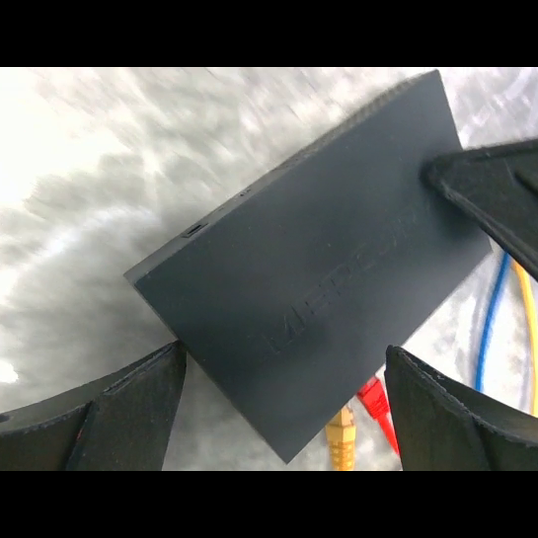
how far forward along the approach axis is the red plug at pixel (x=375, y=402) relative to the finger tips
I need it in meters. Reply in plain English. The approach depth from the fingertips to the red plug at pixel (x=375, y=402) is about 0.009 metres.
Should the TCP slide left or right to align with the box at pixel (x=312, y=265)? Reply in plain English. The side of the gripper that the box at pixel (x=312, y=265) is on is the right.
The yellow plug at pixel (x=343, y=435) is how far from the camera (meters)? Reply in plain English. Relative to the camera, the yellow plug at pixel (x=343, y=435) sits at a depth of 0.191 metres.
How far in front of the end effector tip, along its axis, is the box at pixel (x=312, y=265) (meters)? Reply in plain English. The box at pixel (x=312, y=265) lies ahead of the gripper tips, along the gripper axis, by 0.029 metres.
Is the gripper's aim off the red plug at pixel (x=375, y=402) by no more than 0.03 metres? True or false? false
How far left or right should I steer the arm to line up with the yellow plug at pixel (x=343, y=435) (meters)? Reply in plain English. The horizontal offset in the image from the tool tip to the yellow plug at pixel (x=343, y=435) is 0.027 metres right.
